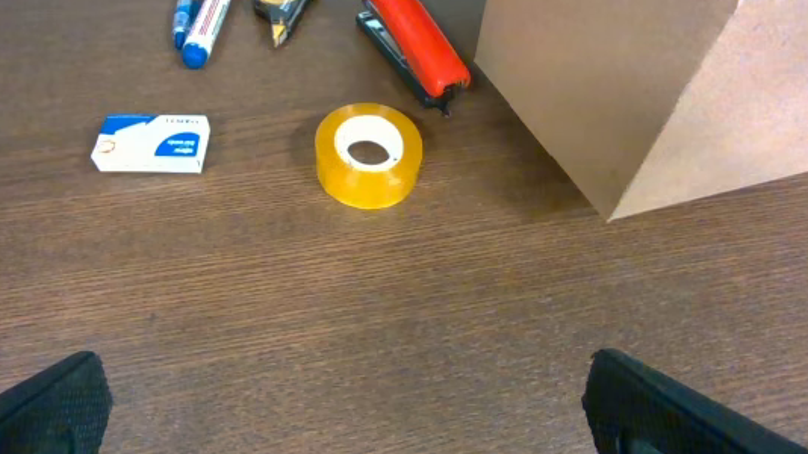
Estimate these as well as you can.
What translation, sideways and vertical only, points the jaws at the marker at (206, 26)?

0.09 m to the left and 0.04 m up

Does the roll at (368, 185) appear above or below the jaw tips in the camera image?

above

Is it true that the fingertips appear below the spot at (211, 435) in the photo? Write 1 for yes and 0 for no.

0

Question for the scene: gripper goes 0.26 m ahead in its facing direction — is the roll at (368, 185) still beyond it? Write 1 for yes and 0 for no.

0

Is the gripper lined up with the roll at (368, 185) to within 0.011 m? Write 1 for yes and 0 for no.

0

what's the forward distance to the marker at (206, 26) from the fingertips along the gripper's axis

0.24 m

